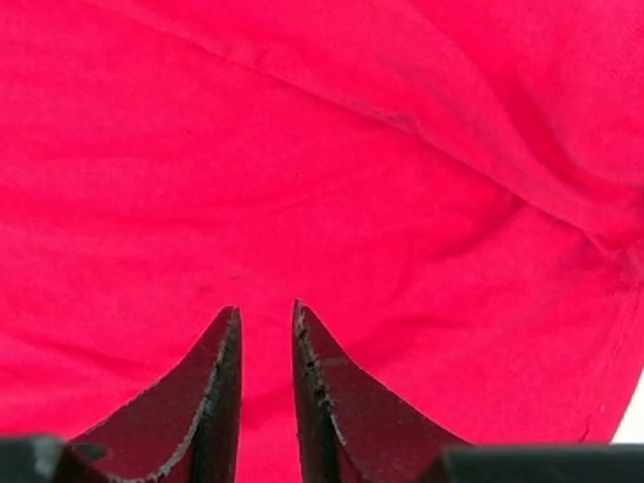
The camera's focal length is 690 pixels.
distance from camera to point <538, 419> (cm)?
Maybe 30.9 cm.
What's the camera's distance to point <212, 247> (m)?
That's 0.313 m.
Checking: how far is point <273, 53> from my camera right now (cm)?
About 28.7 cm from the camera.
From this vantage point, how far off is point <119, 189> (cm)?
31.6 cm from the camera.
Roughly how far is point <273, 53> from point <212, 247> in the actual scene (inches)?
Somewhere around 3.6 in.
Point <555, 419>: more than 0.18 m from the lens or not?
yes
